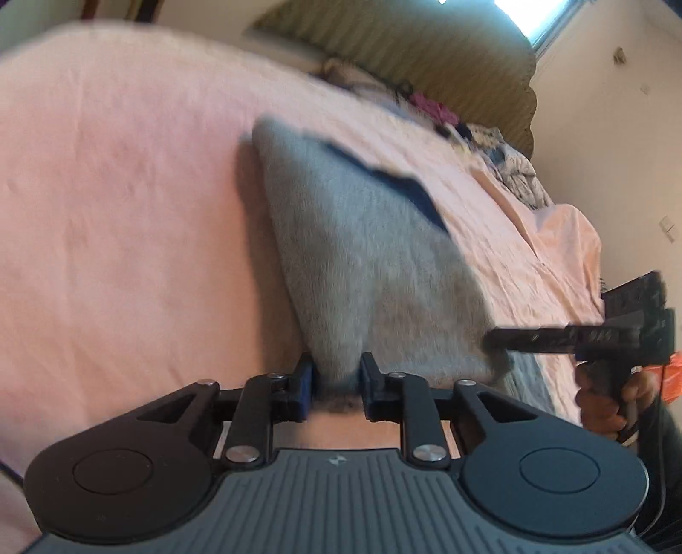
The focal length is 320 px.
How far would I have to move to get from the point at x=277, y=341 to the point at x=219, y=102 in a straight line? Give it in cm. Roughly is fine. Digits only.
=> 30
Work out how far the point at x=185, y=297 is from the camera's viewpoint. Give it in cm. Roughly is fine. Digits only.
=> 16
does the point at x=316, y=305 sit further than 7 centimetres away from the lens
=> Yes.
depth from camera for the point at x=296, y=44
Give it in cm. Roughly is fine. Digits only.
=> 109
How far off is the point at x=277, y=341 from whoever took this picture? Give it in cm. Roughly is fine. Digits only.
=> 18
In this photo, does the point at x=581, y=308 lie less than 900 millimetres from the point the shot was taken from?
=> Yes.
